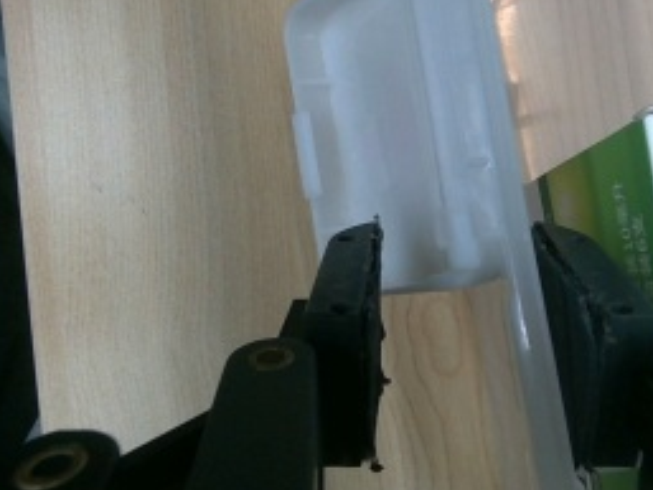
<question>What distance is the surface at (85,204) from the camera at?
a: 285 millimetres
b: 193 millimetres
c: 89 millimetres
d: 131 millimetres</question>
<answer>b</answer>
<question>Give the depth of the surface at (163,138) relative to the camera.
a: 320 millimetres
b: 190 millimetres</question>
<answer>b</answer>
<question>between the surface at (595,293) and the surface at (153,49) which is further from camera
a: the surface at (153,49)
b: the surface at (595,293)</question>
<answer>a</answer>
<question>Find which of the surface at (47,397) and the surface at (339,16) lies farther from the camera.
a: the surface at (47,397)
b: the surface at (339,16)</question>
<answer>a</answer>
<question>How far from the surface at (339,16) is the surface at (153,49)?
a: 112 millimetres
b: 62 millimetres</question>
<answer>a</answer>
